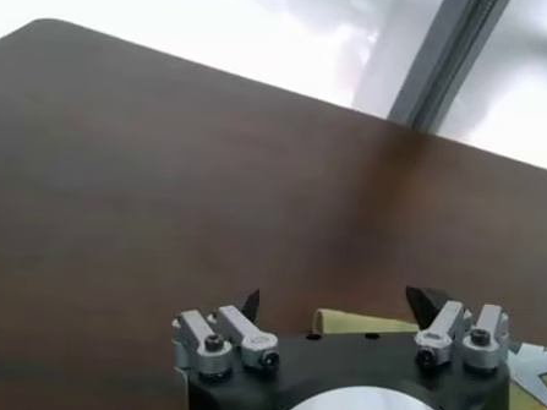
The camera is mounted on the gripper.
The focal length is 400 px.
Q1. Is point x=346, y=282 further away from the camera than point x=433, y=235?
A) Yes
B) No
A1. B

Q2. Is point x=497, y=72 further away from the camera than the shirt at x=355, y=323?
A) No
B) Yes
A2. B

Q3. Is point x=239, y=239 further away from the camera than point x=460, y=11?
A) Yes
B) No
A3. B

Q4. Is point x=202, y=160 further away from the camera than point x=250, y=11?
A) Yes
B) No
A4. B

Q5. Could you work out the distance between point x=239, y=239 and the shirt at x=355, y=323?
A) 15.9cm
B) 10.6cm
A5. B

